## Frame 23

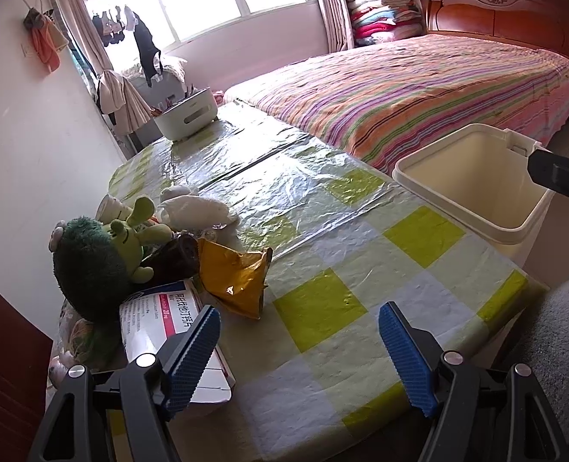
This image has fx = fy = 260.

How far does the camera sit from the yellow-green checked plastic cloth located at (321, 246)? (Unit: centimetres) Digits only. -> 23.6
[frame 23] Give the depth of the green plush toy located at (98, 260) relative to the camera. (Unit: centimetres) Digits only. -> 17.8
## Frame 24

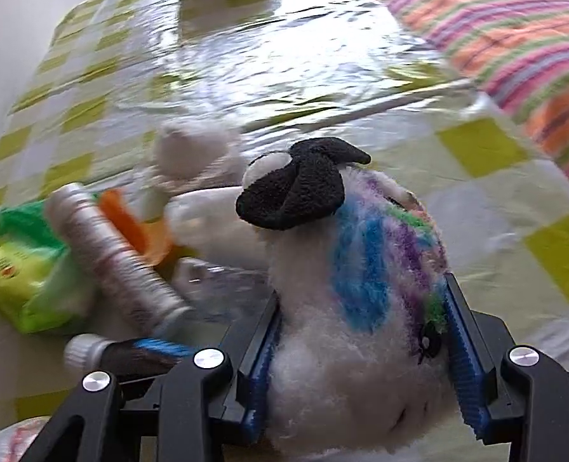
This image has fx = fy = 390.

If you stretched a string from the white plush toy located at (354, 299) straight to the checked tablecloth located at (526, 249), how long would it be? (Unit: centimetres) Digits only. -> 16.3
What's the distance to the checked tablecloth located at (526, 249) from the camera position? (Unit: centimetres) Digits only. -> 19.7
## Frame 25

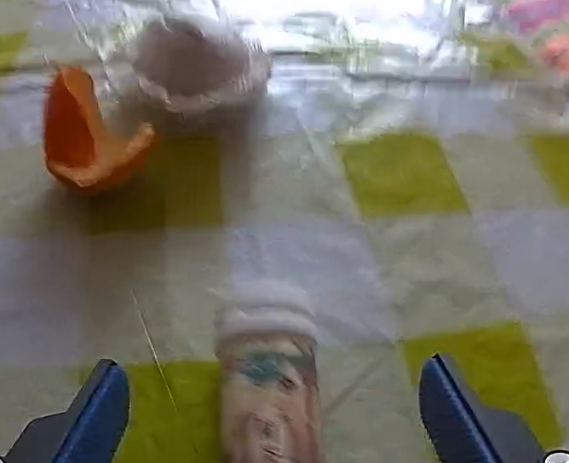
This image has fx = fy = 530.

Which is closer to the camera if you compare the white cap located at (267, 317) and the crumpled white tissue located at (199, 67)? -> white cap
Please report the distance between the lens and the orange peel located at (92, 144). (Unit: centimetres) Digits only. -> 19.3
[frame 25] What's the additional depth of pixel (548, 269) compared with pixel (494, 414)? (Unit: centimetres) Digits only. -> 12.2
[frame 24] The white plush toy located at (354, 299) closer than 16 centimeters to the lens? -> yes
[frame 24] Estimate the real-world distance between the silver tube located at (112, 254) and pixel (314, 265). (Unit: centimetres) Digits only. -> 13.7
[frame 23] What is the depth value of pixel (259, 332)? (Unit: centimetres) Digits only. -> 19.0
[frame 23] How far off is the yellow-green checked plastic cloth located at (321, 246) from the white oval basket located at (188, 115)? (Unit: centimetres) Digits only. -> 70.1
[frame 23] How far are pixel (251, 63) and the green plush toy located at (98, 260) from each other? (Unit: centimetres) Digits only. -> 284.4
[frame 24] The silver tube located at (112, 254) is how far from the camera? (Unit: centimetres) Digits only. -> 19.2
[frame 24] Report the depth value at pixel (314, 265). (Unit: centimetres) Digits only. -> 9.7
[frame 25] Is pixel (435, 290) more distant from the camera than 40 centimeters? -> no
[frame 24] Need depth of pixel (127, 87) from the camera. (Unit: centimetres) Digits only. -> 39.8
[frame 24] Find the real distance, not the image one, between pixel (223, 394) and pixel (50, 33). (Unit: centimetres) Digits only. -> 121.5
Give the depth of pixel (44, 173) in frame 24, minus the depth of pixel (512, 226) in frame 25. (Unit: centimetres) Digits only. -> 10.0
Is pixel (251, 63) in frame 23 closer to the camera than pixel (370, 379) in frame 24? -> no
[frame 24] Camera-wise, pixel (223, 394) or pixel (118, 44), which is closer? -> pixel (223, 394)
